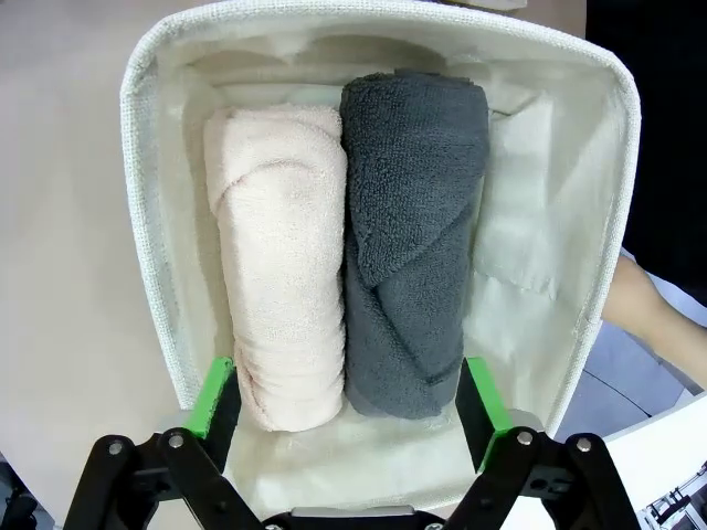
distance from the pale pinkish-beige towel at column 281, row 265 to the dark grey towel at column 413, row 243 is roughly 2.6 inches
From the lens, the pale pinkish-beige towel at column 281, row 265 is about 7.5 inches away.
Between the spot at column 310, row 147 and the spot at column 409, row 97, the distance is 2.0 inches.
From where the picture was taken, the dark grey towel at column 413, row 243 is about 7.9 inches away.
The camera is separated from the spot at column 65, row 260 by 9.3 inches.
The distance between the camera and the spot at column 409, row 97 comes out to 6.8 inches.
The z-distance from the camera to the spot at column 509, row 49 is 6.1 inches.
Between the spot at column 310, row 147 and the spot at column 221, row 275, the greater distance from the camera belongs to the spot at column 221, row 275.
